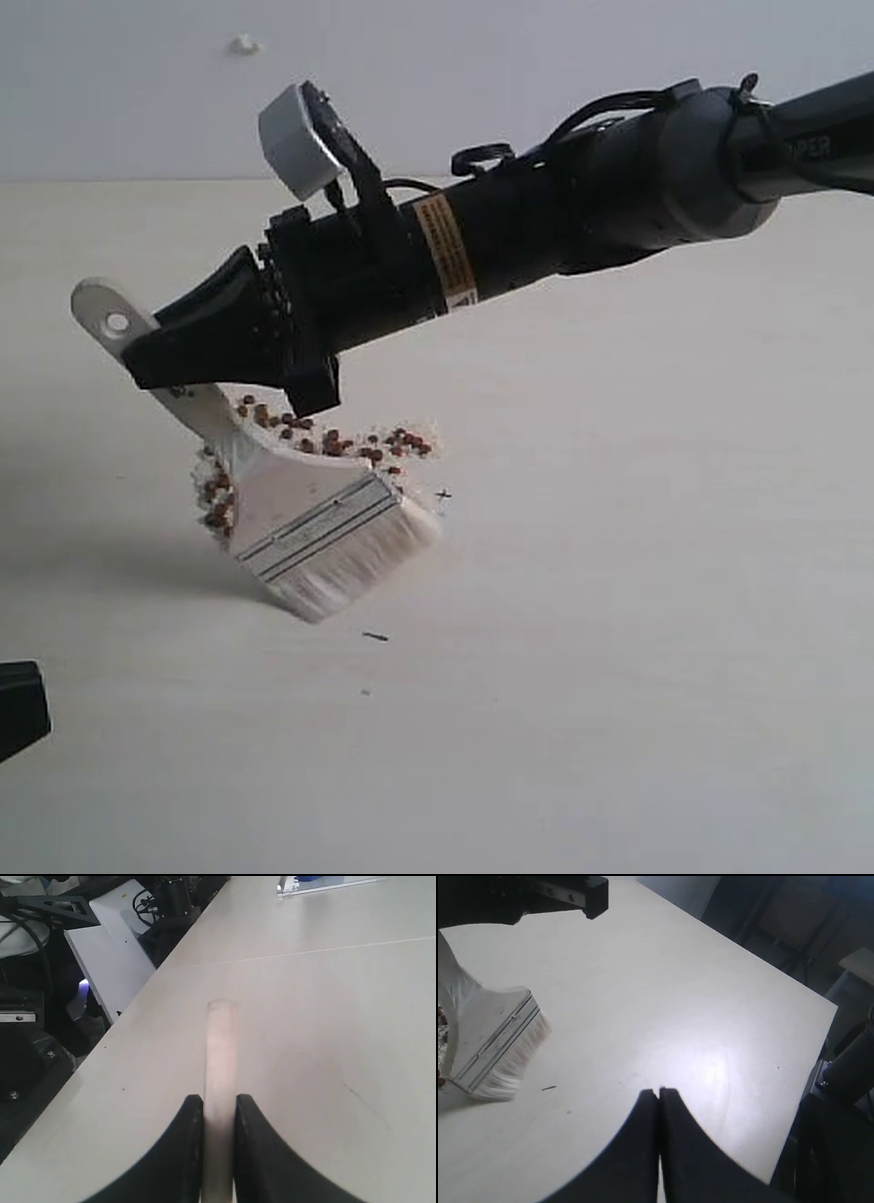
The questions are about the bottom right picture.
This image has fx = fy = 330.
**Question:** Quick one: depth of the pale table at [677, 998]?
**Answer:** Close to 562 mm.

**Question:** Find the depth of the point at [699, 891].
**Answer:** The point at [699, 891] sits about 1633 mm away.

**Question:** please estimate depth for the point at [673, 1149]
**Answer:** It's 78 mm away.

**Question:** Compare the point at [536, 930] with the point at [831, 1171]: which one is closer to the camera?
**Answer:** Looks like the point at [831, 1171].

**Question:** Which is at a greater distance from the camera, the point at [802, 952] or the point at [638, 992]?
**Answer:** the point at [802, 952]

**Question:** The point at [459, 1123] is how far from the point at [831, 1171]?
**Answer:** Somewhere around 399 mm.

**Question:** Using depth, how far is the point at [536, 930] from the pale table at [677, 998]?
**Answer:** Around 260 mm.

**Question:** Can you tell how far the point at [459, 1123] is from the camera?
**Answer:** It's 270 mm away.

